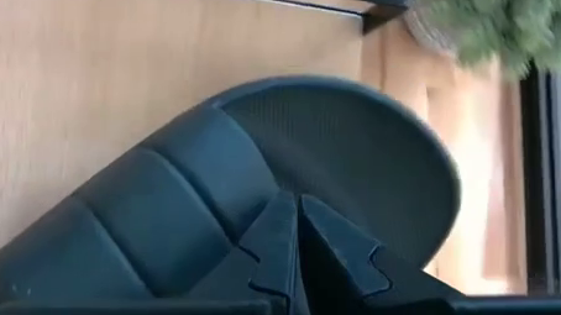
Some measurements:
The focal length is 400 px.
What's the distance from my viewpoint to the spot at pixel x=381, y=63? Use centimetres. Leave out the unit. 31.0
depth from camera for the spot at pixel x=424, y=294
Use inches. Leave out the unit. 2.4
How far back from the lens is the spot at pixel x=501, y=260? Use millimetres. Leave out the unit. 344
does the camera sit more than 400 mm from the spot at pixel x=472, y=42 no
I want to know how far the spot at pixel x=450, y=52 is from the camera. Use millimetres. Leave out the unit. 323
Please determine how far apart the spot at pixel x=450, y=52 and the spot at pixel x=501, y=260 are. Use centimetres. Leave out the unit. 17.8
